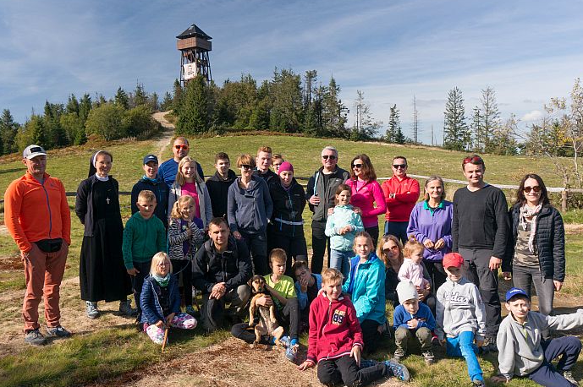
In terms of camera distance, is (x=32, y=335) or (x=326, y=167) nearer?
(x=32, y=335)

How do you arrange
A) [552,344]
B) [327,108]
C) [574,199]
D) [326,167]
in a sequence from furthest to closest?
[327,108], [574,199], [326,167], [552,344]

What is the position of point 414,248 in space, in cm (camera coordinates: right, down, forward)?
(138, 62, 484)

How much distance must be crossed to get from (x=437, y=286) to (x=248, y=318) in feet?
8.10

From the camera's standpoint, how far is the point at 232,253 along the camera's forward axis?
5.24 meters

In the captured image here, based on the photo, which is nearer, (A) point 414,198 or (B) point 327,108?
(A) point 414,198

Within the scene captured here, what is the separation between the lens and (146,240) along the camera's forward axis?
5.33m

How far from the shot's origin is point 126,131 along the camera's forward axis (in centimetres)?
5068

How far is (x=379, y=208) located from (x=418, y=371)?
2190 mm

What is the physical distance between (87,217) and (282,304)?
8.62 ft

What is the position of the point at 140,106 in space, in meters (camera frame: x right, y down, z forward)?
(-18.91, -10.84, 53.67)

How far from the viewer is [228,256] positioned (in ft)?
17.2

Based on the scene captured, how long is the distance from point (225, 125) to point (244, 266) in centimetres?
4940

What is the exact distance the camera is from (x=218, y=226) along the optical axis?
5.02 metres

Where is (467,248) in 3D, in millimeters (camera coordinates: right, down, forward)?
(1940, 601, 4733)

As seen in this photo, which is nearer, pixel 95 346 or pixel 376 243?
pixel 95 346

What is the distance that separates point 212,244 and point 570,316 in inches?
147

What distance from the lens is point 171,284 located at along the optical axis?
5087 mm

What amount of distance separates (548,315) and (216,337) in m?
3.54

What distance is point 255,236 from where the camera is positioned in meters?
5.53

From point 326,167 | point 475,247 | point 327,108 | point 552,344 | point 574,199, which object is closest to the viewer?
point 552,344

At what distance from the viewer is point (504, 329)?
388cm

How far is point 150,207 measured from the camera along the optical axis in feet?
17.4
